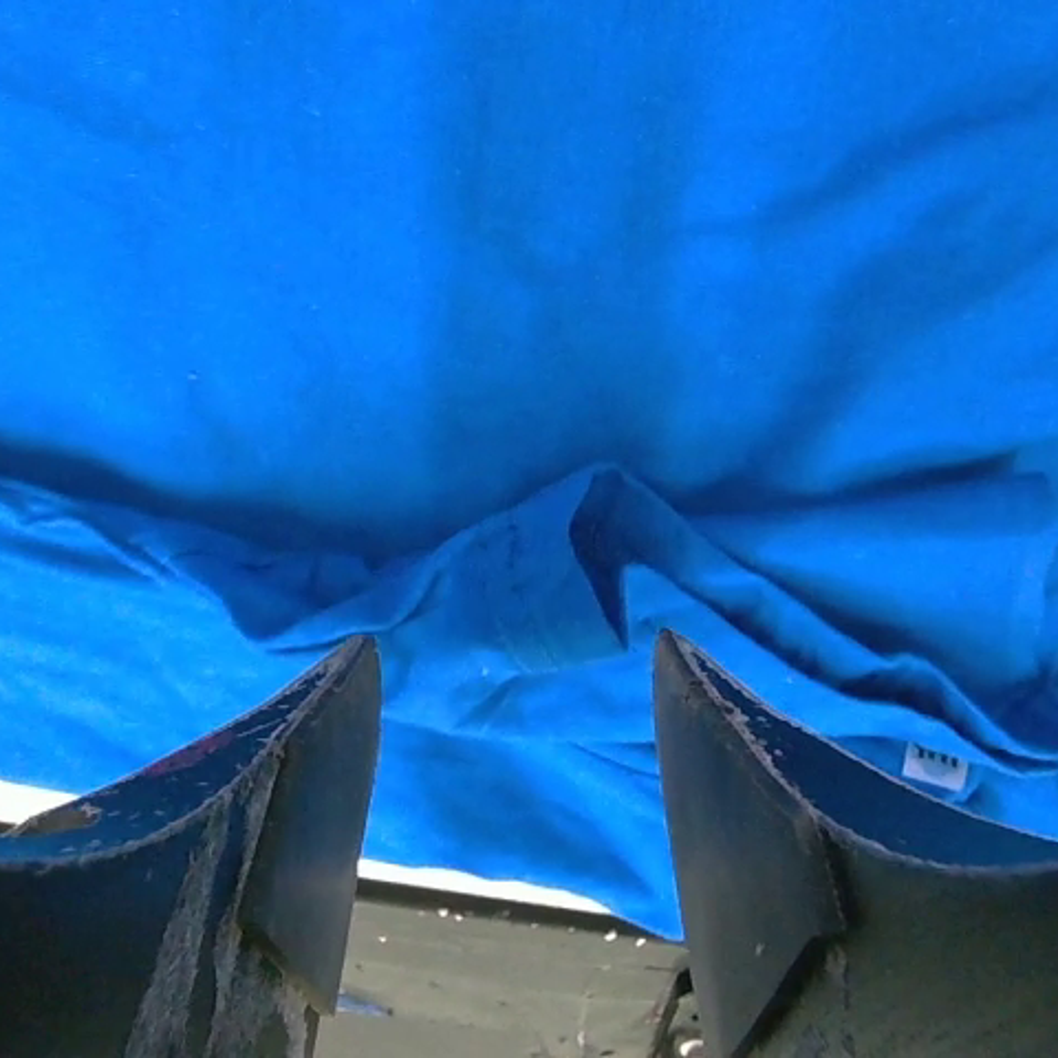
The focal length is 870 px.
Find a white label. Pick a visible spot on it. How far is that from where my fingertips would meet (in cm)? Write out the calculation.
Where the fingertips would meet: pixel (518, 653), depth ≈ 14.9 cm
White label: pixel (940, 770), depth ≈ 20.8 cm
Forward = object depth - fingertip depth = 20.8 - 14.9 = 5.9 cm
Right of the fingertips ≈ 10.1 cm
Down from the fingertips ≈ 3.6 cm
Total distance = √(forward² + right² + down²) = √(5.9² + 10.1² + 3.6²) = 12.2 cm
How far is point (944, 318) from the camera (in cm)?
15.6
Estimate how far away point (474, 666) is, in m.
0.17
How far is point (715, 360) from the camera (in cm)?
16.5
